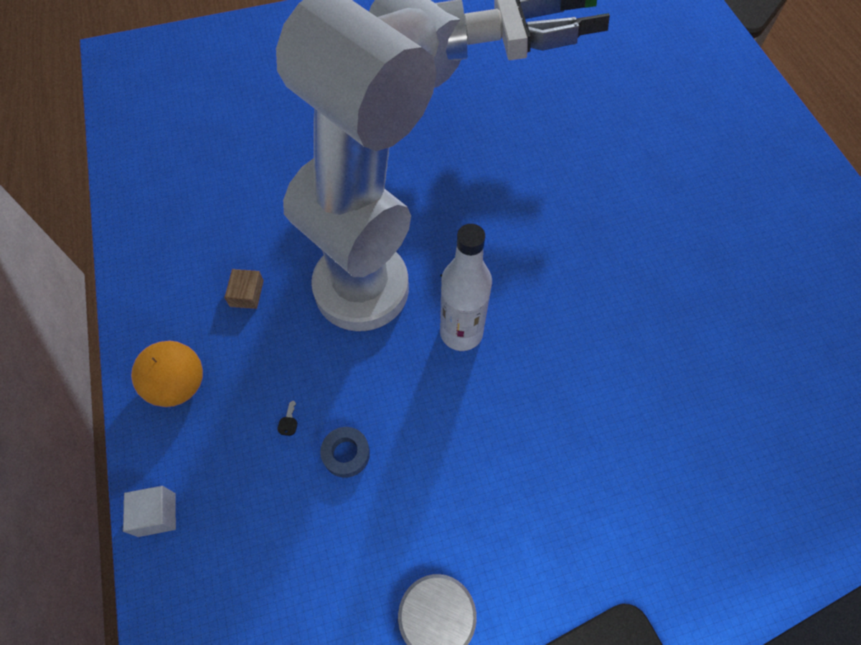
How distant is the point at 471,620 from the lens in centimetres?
67.6

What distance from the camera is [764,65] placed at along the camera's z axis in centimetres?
110.9

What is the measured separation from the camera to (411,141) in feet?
3.38

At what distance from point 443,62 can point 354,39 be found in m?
0.40

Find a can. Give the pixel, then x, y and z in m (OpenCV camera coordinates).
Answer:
(437, 612), at (0.007, 0.314, 0.679)

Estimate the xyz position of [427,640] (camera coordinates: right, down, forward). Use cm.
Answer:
(-0.3, 33.8, 66.7)

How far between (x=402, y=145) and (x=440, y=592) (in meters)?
0.68

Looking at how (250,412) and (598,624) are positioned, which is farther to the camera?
(250,412)

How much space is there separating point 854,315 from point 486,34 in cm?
65.3

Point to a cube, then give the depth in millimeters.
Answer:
(149,511), 719 millimeters

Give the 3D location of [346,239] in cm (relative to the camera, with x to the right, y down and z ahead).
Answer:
(-9.1, -9.1, 68.6)

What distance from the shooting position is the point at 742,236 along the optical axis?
0.94 metres

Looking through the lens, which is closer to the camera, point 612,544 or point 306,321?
point 612,544

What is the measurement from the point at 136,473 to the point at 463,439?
0.41m

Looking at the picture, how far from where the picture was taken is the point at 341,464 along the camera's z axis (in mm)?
769

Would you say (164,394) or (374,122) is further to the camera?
(164,394)

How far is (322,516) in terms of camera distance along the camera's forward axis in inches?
29.88

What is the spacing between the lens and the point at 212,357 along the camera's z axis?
854mm

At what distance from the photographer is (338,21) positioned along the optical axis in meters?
0.55
